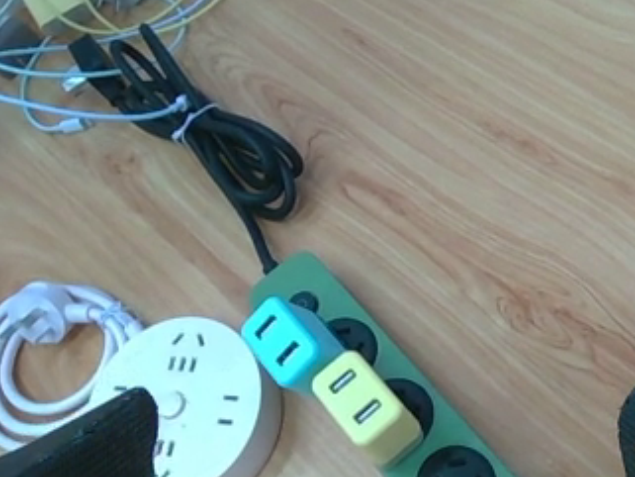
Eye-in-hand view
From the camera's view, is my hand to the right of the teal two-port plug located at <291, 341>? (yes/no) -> Yes.
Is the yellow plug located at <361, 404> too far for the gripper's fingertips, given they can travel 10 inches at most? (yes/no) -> No.
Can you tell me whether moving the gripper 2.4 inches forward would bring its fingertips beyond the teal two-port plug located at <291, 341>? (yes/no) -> No.
